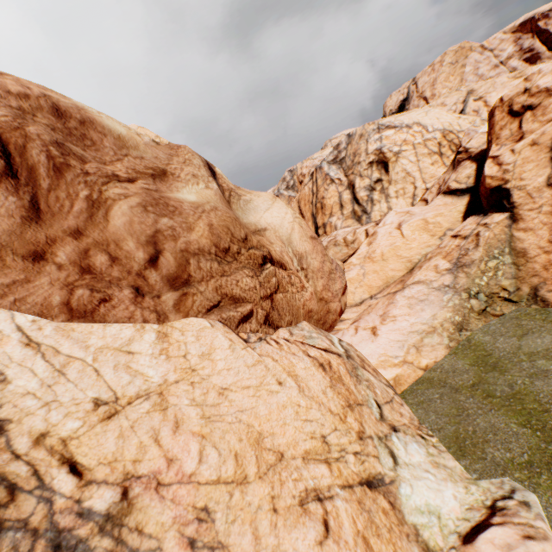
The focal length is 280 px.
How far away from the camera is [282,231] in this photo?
12.3 m

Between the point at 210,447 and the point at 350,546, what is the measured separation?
280 cm

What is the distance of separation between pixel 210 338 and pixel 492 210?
13266 mm

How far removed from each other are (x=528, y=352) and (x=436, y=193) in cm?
1224

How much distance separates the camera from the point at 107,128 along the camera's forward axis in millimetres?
8977

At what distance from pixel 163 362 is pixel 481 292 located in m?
11.9

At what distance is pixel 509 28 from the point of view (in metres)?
57.2

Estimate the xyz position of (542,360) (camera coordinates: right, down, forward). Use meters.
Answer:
(7.76, 2.48, 8.05)

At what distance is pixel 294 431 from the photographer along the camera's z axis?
5973 millimetres

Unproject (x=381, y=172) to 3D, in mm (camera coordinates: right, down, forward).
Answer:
(10408, -10153, 27188)

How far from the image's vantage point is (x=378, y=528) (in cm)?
488

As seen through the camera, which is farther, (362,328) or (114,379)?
(362,328)

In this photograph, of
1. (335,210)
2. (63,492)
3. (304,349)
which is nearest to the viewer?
(63,492)

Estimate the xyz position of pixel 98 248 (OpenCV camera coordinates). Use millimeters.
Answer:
(-4397, -674, 6848)

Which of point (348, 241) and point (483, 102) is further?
point (483, 102)

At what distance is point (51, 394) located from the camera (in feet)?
16.3

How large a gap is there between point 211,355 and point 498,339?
9934mm

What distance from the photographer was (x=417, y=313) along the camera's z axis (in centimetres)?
1144

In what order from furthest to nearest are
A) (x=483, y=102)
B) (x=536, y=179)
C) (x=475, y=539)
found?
1. (x=483, y=102)
2. (x=536, y=179)
3. (x=475, y=539)

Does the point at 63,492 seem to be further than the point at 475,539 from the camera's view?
No

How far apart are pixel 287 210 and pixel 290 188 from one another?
36.1m

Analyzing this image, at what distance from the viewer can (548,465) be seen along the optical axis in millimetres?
5406

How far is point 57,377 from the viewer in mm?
5262
